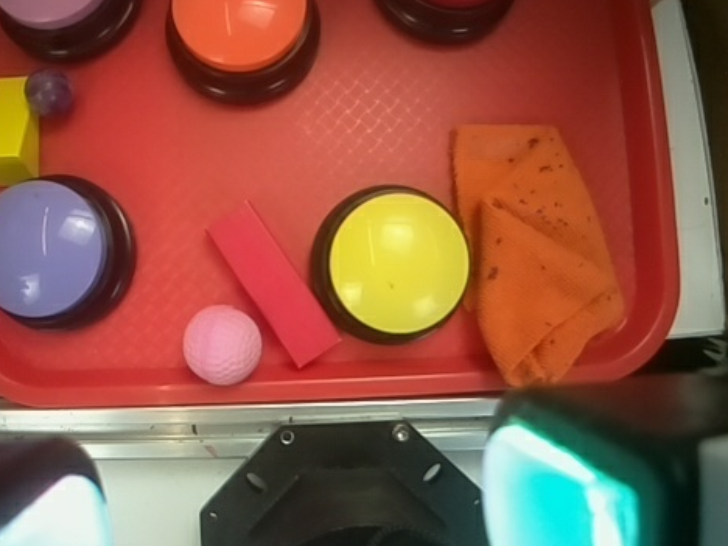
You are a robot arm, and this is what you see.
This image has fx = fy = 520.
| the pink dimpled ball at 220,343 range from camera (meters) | 0.25 |
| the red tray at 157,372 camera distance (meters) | 0.27 |
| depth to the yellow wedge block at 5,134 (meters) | 0.25 |
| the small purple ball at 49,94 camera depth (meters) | 0.26 |
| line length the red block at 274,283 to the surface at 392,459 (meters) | 0.11 |
